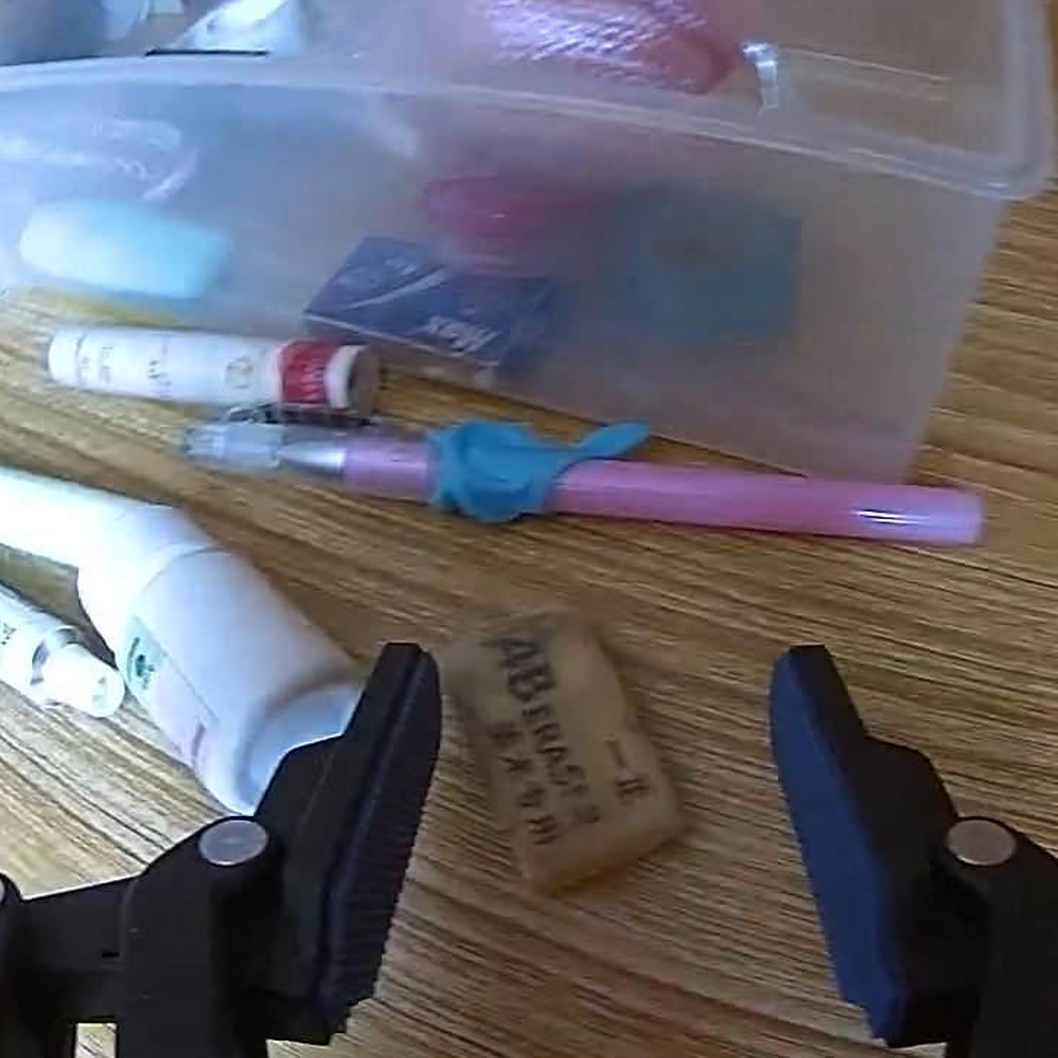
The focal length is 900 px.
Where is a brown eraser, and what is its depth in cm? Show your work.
Position in the image: (580, 752)
Opposite edges: (480, 778), (635, 707)
Span in pixels = √((635 - 480)² + (778 - 707)²) = 170 px
Actual span ≈ 2.4 cm
Distance = focal length · actual span / span in pixels = 900 · 2.4 / 170 = 12.7 cm
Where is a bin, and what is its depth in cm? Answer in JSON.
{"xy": [471, 126], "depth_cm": 11.8}
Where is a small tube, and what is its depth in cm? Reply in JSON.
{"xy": [209, 366], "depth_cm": 17.3}
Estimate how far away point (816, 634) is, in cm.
14.0
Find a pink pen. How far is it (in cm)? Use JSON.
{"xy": [690, 490], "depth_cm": 15.0}
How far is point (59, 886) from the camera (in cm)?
12.0
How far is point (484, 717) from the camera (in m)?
0.126
